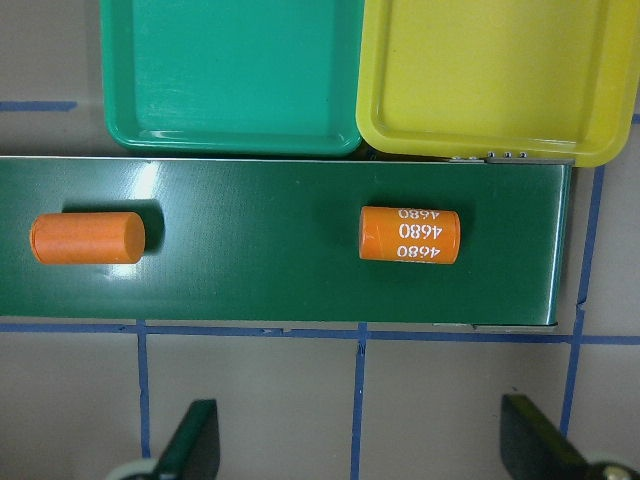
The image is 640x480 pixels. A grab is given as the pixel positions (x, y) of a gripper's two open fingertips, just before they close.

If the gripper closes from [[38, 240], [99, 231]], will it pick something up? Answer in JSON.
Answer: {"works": false, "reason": "finger_hits_object"}

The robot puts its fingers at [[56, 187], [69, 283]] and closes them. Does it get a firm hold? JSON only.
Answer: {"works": true}

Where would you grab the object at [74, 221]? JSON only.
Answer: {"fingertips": [[92, 201], [98, 270]]}

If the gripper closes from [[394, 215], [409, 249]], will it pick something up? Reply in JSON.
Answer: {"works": false, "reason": "too_narrow"}

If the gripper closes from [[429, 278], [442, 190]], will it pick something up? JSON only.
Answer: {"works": true}

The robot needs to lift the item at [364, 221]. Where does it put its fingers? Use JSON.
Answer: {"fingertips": [[402, 270], [409, 195]]}

